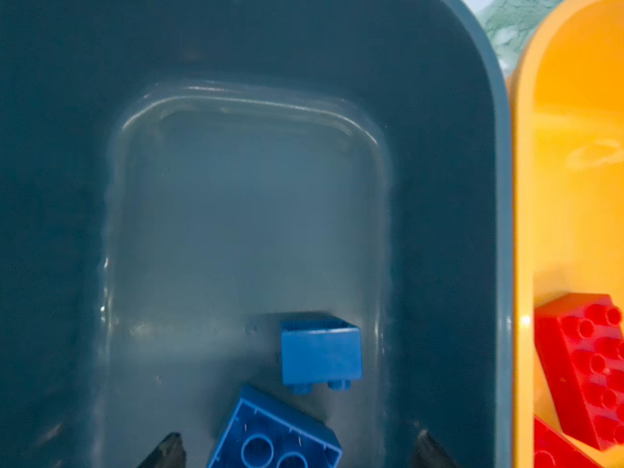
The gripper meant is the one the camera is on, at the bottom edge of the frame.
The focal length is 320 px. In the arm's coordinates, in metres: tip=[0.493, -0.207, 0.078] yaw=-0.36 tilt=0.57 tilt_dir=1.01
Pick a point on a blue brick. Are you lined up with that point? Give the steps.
Blue brick: at (278, 452)
Spot straight below the gripper: (279, 404)
Error right in the picture ≈ -0.001 m
Error up in the picture ≈ -0.017 m
Picture right, in the arm's axes = (cos(yaw), sin(yaw)) = (cos(-0.36), sin(-0.36)) = (0.936, -0.352)
Picture up, in the arm's axes = (-sin(yaw), cos(yaw)) = (0.352, 0.936)
Move = error right * picture right + error up * picture up = -0.001 * (0.936, -0.352) + (-0.017) * (0.352, 0.936) = (-0.007, -0.016) m
Target = tip + move = (0.493, -0.207) + (-0.007, -0.016) = (0.486, -0.223) m
Length of the move = sqrt((-0.007)^2 + (-0.016)^2) = 0.017 m
Lined up (within 0.02 m)? 0.017 < 0.02, so yes
